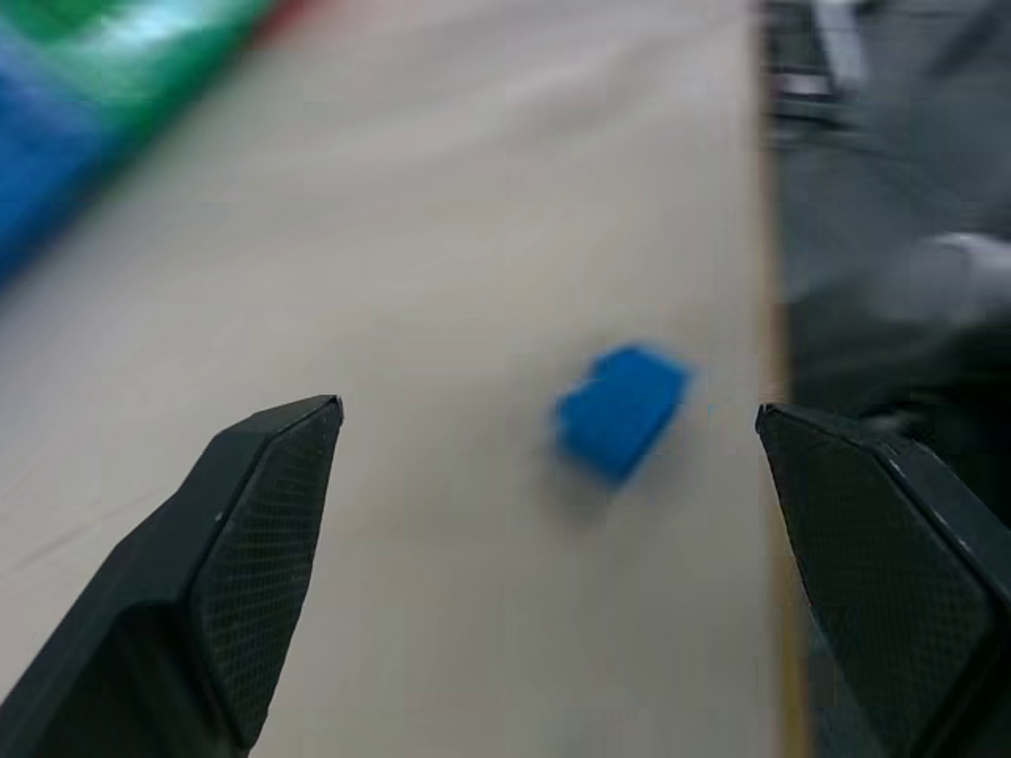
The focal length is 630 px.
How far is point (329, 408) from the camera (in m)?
0.096
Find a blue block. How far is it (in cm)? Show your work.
Location: (621, 409)
Edges: (575, 461), (659, 354)
Apparent size = √((659 - 575)² + (461 - 354)²) = 136 px
Actual size ≈ 3.5 cm
Distance from the camera = focal length · actual size / apparent size = 630 · 3.5 / 136 = 16.2 cm
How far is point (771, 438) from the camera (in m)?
0.099
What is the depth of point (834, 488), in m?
0.081
